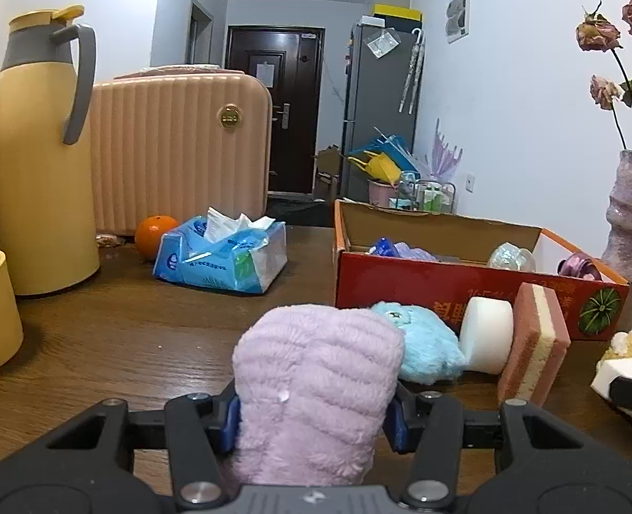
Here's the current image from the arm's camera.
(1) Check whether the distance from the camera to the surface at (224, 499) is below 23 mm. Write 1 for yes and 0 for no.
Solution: 0
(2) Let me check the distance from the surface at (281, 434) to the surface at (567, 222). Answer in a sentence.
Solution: The 3D distance between the surface at (281, 434) and the surface at (567, 222) comes to 1303 mm.
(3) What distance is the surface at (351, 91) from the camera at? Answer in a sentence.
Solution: The z-distance from the camera to the surface at (351, 91) is 2905 mm.
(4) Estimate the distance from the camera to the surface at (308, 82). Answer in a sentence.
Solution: Measured from the camera, the surface at (308, 82) is 4439 mm away.
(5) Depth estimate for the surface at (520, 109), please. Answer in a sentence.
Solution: The surface at (520, 109) is at a depth of 1389 mm.
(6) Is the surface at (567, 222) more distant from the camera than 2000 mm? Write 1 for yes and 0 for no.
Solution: 0
